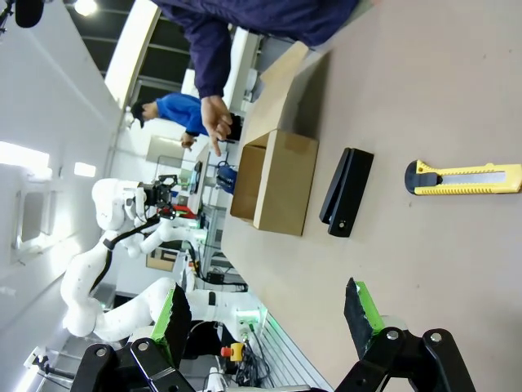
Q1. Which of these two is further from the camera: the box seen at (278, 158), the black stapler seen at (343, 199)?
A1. the box

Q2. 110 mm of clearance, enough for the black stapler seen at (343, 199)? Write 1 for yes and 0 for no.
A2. 1

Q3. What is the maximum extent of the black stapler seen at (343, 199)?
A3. 12.1 cm

